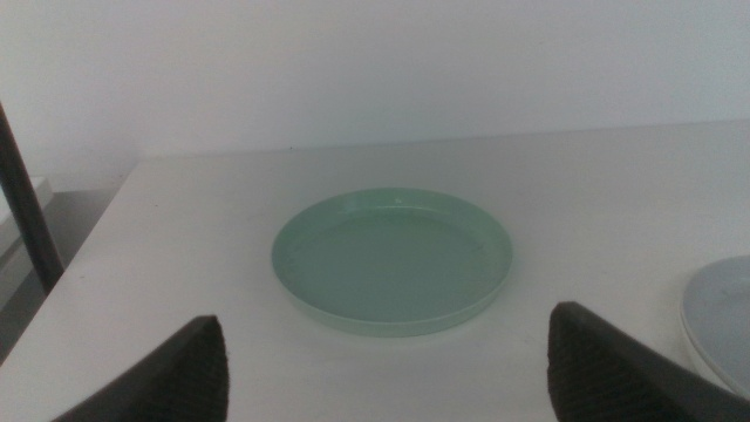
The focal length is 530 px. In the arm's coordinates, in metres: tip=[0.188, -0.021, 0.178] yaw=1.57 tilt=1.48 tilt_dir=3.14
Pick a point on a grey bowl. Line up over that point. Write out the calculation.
Grey bowl: pixel (721, 322)
Where the gripper would land: below the image
Error right in the image ≈ 0.221 m
Error up in the image ≈ 0.177 m
Image right, in the arm's axes = (cos(yaw), sin(yaw)) = (cos(1.57), sin(1.57)) = (0.001, 1.000)
Image up, in the arm's axes = (-sin(yaw), cos(yaw)) = (-1.000, 0.001)
Move = error right × image right + error up × image up = 0.221 × (0.001, 1.000) + 0.177 × (-1.000, 0.001) = (-0.177, 0.221) m
New position = tip + move = (0.188, -0.021) + (-0.177, 0.221) = (0.011, 0.200) m
Distance to move = √((-0.177)² + 0.221²) = 0.283 m
Already lined up (within 0.02 m)? 0.283 ≥ 0.02, so no
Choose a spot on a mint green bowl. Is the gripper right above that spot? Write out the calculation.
Mint green bowl: pixel (393, 260)
Where the gripper would land: below the image
Error right in the image ≈ 0.012 m
Error up in the image ≈ 0.263 m
Image right, in the arm's axes = (cos(yaw), sin(yaw)) = (cos(1.57), sin(1.57)) = (0.001, 1.000)
Image up, in the arm's axes = (-sin(yaw), cos(yaw)) = (-1.000, 0.001)
Move = error right × image right + error up × image up = 0.012 × (0.001, 1.000) + 0.263 × (-1.000, 0.001) = (-0.263, 0.012) m
New position = tip + move = (0.188, -0.021) + (-0.263, 0.012) = (-0.075, -0.009) m
Distance to move = √((-0.263)² + 0.012²) = 0.263 m
Lined up (within 0.02 m)? 0.263 ≥ 0.02, so no
